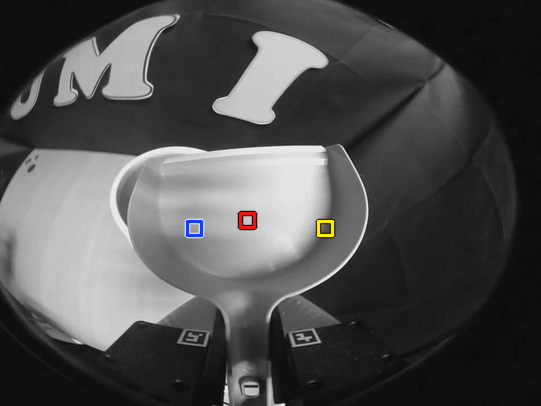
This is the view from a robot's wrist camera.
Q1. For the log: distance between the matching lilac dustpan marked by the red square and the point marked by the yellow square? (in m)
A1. The estimated distance from the point marked by the yellow square to the matching lilac dustpan marked by the red square is 0.069m.

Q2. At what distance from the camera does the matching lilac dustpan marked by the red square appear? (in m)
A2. The camera is separated from the matching lilac dustpan marked by the red square by 0.154m.

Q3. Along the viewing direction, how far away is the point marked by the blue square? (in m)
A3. The point marked by the blue square sits 0.148m from the camera.

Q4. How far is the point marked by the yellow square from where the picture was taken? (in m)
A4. From where the picture was taken, the point marked by the yellow square is about 0.153m away.

